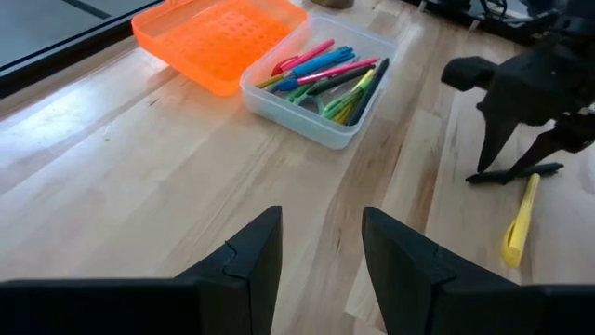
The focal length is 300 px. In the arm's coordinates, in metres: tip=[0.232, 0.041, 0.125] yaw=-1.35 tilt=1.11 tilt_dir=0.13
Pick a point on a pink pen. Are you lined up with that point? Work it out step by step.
Pink pen: pixel (336, 71)
Where the gripper would land, going straight down: (281, 327)
Error right in the image ≈ 0.052 m
Error up in the image ≈ 0.286 m
Image right, in the arm's axes = (cos(yaw), sin(yaw)) = (cos(-1.35), sin(-1.35)) = (0.219, -0.976)
Image up, in the arm's axes = (-sin(yaw), cos(yaw)) = (0.976, 0.219)
Move = error right × image right + error up × image up = 0.052 × (0.219, -0.976) + 0.286 × (0.976, 0.219) = (0.291, 0.012) m
Target = tip + move = (0.232, 0.041) + (0.291, 0.012) = (0.523, 0.053) m
Distance to move = √(0.291² + 0.012²) = 0.291 m
Lined up (within 0.02 m)? 0.291 ≥ 0.02, so no
